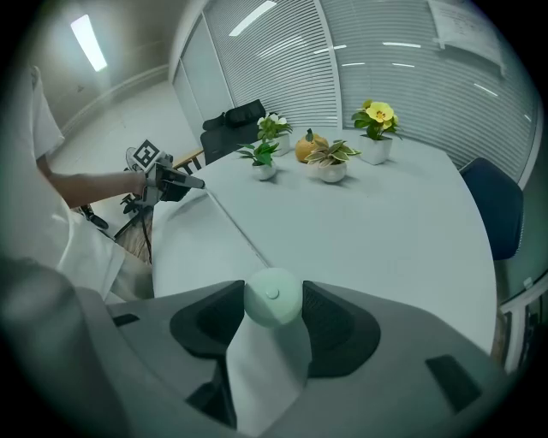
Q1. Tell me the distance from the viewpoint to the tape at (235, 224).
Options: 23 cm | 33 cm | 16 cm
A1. 23 cm

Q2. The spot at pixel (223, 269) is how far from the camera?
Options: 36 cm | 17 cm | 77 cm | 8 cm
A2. 17 cm

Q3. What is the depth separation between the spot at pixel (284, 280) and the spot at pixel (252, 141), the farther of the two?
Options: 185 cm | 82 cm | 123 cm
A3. 82 cm

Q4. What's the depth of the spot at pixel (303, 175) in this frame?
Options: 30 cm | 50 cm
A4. 30 cm

